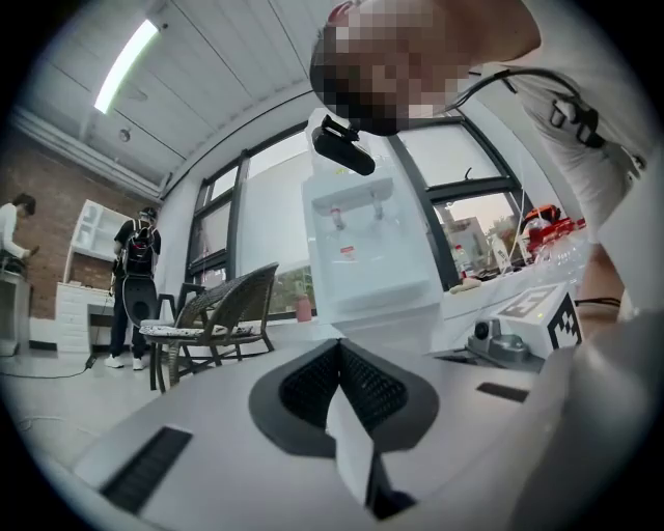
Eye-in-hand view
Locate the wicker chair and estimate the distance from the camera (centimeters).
[223, 312], 33.7cm
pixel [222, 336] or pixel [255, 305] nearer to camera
pixel [222, 336]
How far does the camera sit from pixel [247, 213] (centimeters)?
~149.9cm
